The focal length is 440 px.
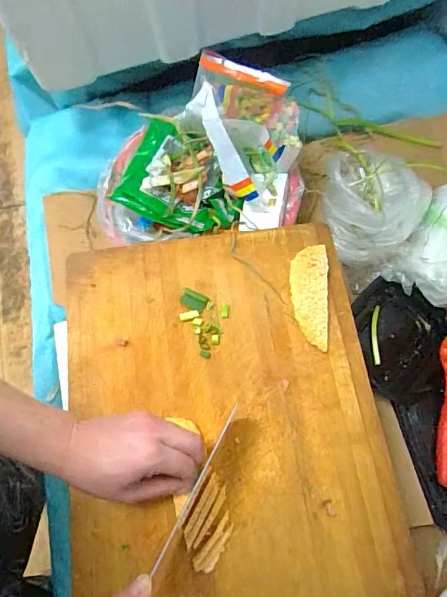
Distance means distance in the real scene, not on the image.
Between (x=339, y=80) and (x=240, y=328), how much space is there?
0.561m

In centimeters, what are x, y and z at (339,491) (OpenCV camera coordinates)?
(12.1, 20.1, 46.0)

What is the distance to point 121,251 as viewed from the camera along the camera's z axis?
0.566 meters

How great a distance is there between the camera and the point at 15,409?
0.377m

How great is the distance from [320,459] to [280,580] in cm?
12.1

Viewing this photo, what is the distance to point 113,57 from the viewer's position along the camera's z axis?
0.671m

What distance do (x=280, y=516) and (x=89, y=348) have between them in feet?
0.912

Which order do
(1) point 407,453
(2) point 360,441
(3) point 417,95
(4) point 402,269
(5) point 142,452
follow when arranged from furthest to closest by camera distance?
(3) point 417,95 → (4) point 402,269 → (1) point 407,453 → (2) point 360,441 → (5) point 142,452

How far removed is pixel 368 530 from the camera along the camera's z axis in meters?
0.444

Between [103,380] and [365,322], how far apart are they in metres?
0.375

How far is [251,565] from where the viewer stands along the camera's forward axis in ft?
1.440

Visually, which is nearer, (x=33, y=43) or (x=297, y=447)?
(x=297, y=447)

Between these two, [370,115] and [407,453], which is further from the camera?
[370,115]

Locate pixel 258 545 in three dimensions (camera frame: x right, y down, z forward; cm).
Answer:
(3.5, 24.9, 44.6)

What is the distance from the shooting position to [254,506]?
45.8cm

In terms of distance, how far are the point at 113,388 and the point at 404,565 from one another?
0.351m

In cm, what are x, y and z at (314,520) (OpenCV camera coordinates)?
(9.3, 22.7, 45.2)

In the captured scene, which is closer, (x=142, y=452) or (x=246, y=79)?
(x=142, y=452)

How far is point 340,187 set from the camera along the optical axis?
654 millimetres

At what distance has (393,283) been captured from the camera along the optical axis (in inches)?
26.49

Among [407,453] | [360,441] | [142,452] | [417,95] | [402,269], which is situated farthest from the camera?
[417,95]

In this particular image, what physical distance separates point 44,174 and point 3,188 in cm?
107.5

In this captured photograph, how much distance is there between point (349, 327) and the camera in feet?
1.725
